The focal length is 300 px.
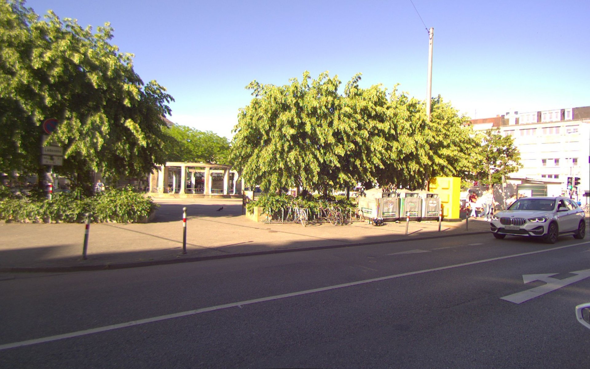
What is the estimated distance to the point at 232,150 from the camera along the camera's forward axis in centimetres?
1442

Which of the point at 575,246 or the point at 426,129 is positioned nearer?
the point at 575,246

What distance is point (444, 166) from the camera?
721 inches

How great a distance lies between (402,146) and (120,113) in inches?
517

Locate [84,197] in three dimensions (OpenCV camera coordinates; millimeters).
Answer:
(-8218, 407, 11716)

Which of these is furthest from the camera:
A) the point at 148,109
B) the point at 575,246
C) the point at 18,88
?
the point at 148,109

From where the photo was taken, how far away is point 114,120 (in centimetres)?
1160

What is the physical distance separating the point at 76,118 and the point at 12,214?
405 cm

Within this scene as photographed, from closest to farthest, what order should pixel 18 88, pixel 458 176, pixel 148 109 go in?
pixel 18 88 < pixel 148 109 < pixel 458 176

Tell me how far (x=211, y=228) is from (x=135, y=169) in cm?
450

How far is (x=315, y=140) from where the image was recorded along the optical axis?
47.9ft

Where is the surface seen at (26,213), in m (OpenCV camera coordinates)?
(-9.84, 0.92, 10.98)

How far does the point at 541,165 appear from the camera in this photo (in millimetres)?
63109

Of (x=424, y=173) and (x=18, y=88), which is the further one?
(x=424, y=173)

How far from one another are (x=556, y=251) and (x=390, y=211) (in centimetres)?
717

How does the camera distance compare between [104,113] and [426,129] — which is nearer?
[104,113]

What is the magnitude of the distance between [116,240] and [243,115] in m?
8.22

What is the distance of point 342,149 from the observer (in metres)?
13.5

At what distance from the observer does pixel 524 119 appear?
2589 inches

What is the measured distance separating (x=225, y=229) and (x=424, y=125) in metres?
12.6

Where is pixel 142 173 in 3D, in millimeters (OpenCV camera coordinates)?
(-6328, -500, 12360)

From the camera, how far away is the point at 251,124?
1345 cm

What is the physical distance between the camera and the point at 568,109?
61739 mm
